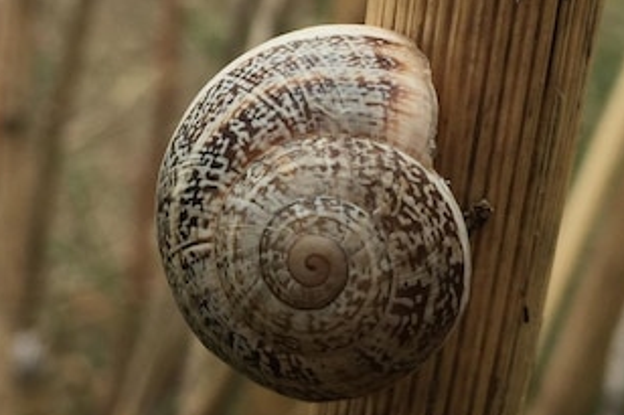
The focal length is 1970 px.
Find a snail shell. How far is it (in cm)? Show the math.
Position in the image: (313, 215)
Edge pixels: (308, 29), (321, 397)
Span in pixels = √((321 - 308)² + (397 - 29)²) = 368 px
Physical span ≈ 3.0 cm
Depth = focal length · physical span / span in pixels = 1970 · 3.0 / 368 = 16.1 cm
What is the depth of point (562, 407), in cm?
19.5
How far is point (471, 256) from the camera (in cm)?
14.3
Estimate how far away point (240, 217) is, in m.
0.164
